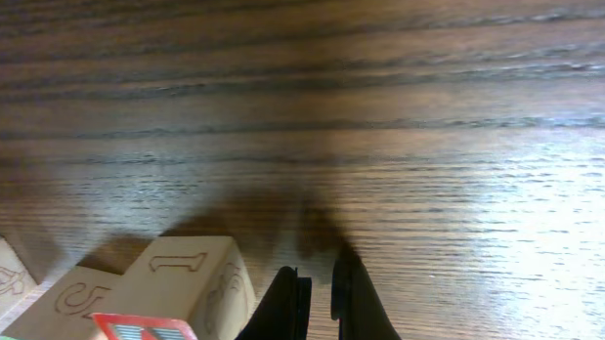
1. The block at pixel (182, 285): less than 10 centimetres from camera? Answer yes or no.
Yes.
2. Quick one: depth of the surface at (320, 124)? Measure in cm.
7.7 centimetres from the camera.
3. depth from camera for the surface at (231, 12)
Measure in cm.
It's about 6.8 centimetres away.
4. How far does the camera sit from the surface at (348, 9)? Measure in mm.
Somewhere near 64 millimetres.
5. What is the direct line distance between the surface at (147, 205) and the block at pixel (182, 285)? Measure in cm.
It's about 3.1 centimetres.
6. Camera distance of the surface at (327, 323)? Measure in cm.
I'd estimate 11.3 centimetres.
